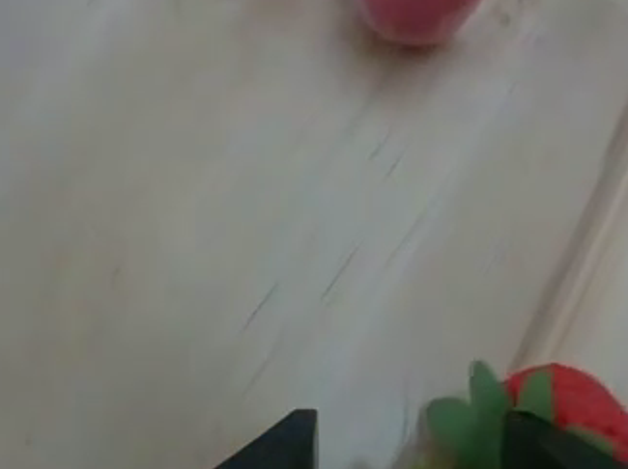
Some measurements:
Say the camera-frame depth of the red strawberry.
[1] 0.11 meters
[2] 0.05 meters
1
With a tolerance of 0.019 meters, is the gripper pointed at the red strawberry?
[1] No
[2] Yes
1
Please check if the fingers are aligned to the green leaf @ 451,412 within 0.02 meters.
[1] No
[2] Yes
2
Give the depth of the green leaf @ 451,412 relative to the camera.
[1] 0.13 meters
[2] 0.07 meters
1
